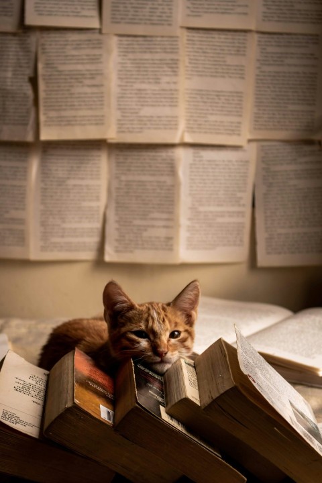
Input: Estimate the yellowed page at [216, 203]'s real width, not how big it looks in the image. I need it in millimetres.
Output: 118
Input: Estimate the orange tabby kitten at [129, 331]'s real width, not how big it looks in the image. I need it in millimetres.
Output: 90
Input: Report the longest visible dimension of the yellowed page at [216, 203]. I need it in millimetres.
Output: 193
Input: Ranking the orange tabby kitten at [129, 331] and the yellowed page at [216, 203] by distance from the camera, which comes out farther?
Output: yellowed page
